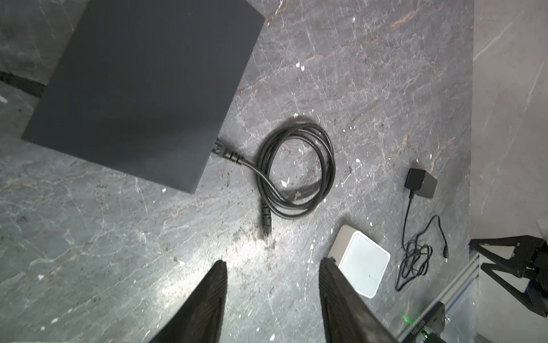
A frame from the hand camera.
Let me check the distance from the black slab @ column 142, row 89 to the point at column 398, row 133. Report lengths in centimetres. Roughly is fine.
Looks like 35 centimetres.

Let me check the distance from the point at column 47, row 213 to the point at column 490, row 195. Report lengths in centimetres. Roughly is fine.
Looks like 81 centimetres.

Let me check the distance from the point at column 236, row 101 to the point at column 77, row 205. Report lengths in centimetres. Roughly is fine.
Looks like 15 centimetres.

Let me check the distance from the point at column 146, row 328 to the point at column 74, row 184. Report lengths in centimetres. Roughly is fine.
Looks like 13 centimetres.

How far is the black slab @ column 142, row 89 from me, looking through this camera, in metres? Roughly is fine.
I'd estimate 0.14 metres.

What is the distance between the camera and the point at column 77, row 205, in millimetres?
145 millimetres.

